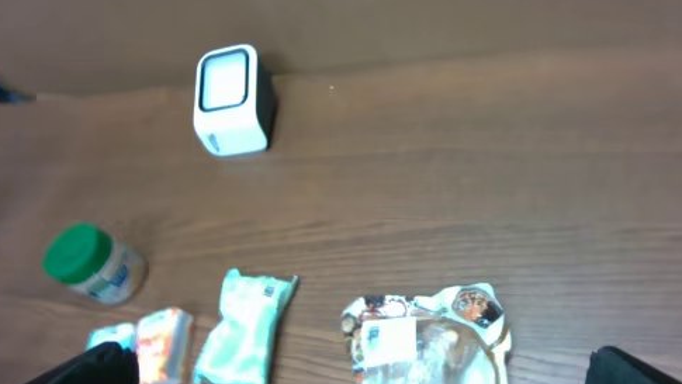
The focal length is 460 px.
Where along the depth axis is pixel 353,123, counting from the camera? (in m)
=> 0.592m
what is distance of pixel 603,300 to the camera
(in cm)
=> 37.4cm
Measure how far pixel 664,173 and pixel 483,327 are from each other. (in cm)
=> 23.7cm
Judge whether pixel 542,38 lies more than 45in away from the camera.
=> no
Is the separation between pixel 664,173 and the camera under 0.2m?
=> no
